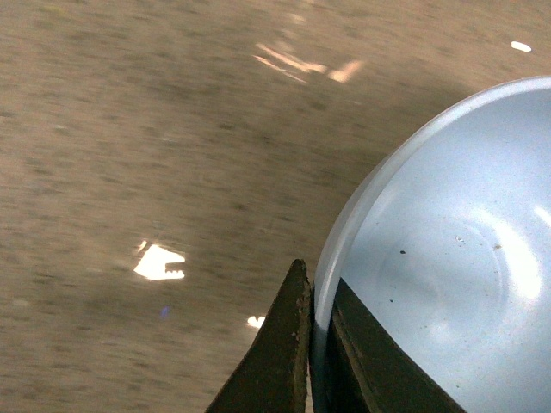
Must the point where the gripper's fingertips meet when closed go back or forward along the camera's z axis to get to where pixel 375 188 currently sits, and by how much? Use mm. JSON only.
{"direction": "back", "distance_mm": 26}

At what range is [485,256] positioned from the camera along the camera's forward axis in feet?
0.432

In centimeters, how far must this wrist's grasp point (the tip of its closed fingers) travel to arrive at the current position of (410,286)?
4.8

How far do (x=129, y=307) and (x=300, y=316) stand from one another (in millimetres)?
81

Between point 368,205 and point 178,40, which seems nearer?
point 368,205

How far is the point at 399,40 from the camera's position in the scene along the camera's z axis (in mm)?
146

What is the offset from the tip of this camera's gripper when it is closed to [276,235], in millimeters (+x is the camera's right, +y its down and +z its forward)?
(-10, -9, 35)

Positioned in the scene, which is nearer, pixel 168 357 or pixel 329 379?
pixel 329 379

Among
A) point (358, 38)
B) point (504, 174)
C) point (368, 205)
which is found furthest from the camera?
point (358, 38)

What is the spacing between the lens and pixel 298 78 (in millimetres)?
138

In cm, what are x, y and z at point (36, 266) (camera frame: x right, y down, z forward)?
(-8.5, 2.0, 12.2)

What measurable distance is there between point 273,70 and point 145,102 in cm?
5.1

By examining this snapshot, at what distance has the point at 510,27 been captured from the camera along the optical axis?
15.7cm

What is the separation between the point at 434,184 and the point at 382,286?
4.0 centimetres

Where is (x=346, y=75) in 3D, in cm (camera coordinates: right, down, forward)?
(3.0, -5.7, 14.2)

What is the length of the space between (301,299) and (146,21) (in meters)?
0.117

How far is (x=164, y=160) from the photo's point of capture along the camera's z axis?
0.129 metres

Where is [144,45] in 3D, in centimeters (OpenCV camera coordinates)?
(-4.9, -6.2, 12.7)

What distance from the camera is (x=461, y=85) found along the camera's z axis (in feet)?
0.499

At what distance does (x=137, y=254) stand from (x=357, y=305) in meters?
0.085

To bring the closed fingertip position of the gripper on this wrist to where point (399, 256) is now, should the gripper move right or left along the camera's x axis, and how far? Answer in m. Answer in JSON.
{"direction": "right", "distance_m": 0.035}

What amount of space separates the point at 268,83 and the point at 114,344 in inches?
4.54

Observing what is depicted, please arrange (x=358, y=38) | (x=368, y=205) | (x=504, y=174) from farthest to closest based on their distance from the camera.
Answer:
(x=358, y=38) > (x=504, y=174) > (x=368, y=205)

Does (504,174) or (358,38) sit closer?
(504,174)

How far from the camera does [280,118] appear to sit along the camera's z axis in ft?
0.449

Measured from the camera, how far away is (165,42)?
129 mm

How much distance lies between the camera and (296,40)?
0.453 ft
